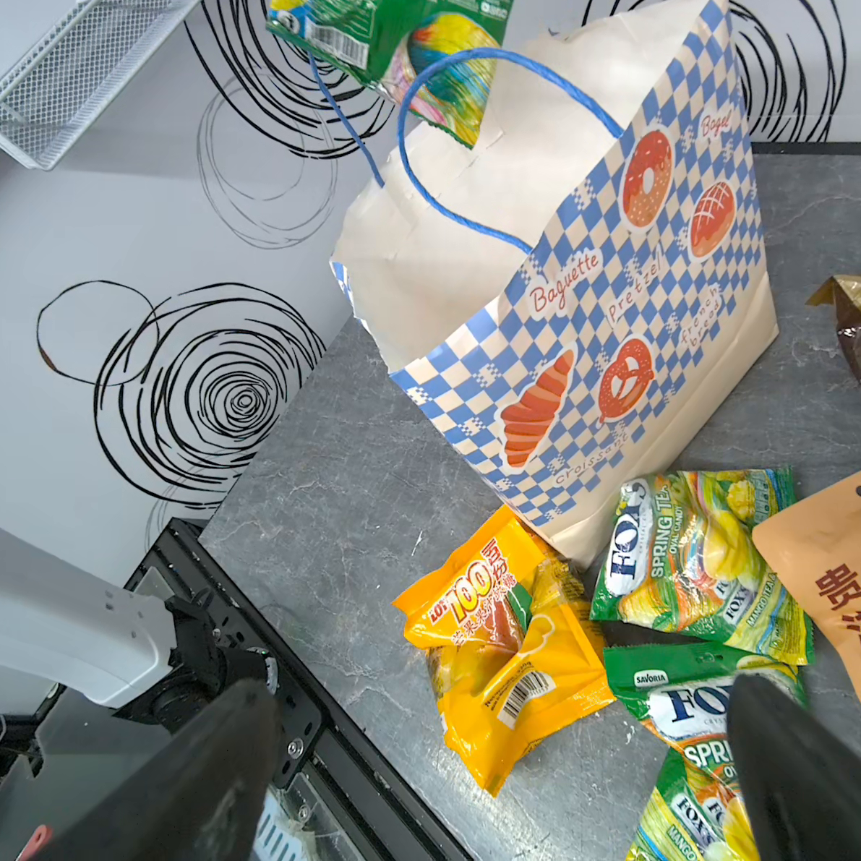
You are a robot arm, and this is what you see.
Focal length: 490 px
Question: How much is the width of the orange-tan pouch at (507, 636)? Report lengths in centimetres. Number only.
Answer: 13.5

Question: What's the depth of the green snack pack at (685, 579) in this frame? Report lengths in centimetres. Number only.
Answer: 34.8

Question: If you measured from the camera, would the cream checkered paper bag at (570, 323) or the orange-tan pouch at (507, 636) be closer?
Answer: cream checkered paper bag

